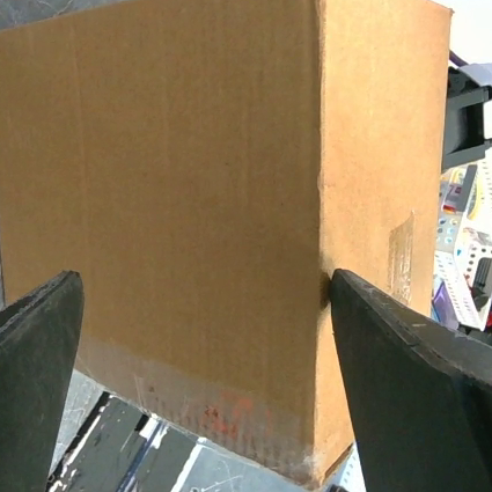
<question>Give me the depth of the box at pixel 218,110. In centimetres, please.</question>
<answer>~15 cm</answer>
